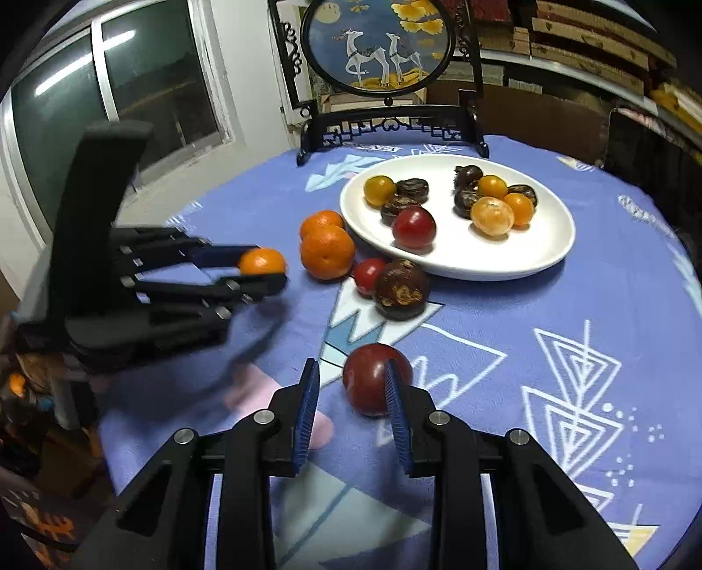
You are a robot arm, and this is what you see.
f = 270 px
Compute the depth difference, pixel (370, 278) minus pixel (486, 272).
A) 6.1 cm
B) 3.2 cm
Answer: B)
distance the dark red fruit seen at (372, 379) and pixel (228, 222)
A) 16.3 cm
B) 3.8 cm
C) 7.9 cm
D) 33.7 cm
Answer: D)
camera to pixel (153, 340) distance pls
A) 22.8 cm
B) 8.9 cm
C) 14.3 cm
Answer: B)
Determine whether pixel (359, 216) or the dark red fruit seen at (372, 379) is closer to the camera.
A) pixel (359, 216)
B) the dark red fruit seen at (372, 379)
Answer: B)
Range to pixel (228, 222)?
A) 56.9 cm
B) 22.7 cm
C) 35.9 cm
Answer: C)
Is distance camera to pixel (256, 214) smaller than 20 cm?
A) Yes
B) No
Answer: B)
